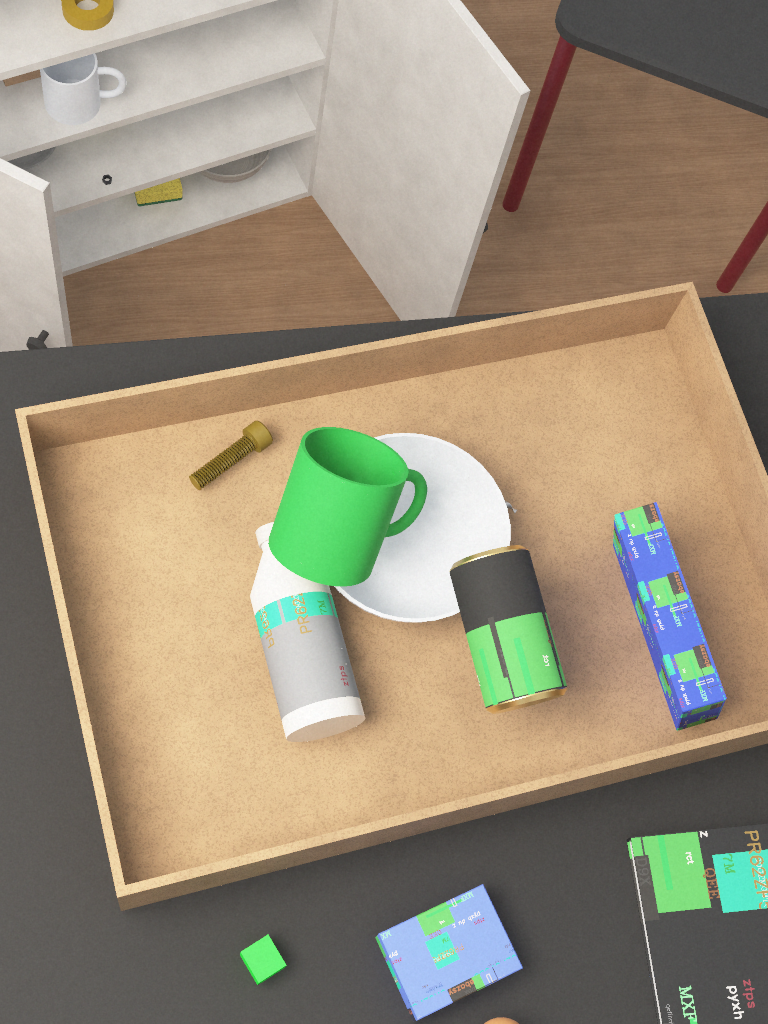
[request] How far is the mug at (340, 511) located from point (62, 755) (meters)? No need to be exact. Format: JSON
[reply] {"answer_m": 0.3}
[request] I need the actual distance from the bolt at (234, 453) to the box at (448, 952), not the on-screen one. Report lengths in meters. No need to be exact. Format: JSON
[reply] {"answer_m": 0.4}
[request] distance from the bottle at (303, 651) to point (687, 576) (meters)? No need to be exact. Format: JSON
[reply] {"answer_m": 0.4}
[request] Please determine whether the mug at (340, 511) is closer to the camera than point (687, 576). Format: JSON
[reply] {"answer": true}
[request] distance from camera to the bolt at (234, 453) (meters)? No need to be exact. Format: JSON
[reply] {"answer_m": 1.3}
[request] Looking at this photo, what's the depth of point (62, 755) (meters)? No need to be exact. Format: JSON
[reply] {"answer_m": 1.2}
